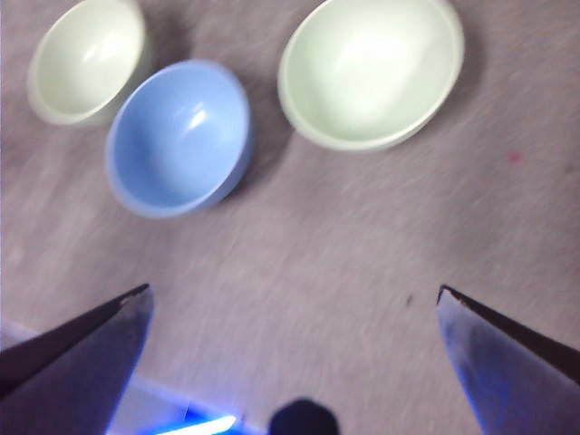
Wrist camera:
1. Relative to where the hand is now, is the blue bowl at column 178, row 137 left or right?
Left
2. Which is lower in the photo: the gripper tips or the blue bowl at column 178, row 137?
The gripper tips
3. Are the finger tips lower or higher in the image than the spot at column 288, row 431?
Higher
